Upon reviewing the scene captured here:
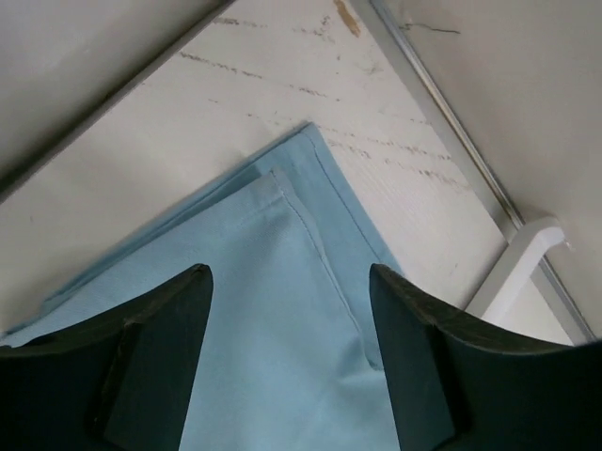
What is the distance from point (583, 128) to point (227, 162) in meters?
0.26

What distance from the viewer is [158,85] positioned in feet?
0.78

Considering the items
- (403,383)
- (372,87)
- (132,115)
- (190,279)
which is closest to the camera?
(403,383)

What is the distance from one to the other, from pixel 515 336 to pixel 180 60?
24.7cm

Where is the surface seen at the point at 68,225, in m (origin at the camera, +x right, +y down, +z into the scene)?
(-0.146, -0.004, 0.226)

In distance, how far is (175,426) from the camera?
10.6 centimetres

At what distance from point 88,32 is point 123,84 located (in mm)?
33

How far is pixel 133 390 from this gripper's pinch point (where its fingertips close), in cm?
7.8

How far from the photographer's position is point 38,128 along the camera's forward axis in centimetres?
22.0

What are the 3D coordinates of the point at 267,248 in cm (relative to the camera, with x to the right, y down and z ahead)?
(-2.7, 1.3, 27.6)

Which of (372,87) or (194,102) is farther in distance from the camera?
(372,87)

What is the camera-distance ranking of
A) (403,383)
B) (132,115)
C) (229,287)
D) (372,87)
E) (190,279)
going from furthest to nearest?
(372,87) → (229,287) → (132,115) → (190,279) → (403,383)

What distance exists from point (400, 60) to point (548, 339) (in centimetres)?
35.7

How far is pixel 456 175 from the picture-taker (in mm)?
340

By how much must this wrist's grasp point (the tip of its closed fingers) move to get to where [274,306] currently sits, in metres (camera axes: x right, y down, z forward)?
(-0.017, 0.042, 0.133)

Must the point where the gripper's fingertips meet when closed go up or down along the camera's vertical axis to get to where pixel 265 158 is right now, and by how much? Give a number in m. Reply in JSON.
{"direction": "up", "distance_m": 0.069}

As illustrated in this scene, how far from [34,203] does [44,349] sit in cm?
19.8

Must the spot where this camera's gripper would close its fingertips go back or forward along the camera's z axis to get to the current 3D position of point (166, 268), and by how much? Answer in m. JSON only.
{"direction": "forward", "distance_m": 0.099}

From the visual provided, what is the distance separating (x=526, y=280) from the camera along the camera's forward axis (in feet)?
1.19

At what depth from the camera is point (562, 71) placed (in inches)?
9.53

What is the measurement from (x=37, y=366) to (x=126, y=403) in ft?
0.10

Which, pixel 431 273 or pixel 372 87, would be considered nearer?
pixel 372 87

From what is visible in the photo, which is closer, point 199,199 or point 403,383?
point 403,383

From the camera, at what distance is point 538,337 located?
416 mm

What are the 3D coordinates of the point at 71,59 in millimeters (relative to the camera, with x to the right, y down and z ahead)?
(-139, -102, 217)

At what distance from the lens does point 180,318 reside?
0.11 metres

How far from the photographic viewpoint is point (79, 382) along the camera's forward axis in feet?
0.20
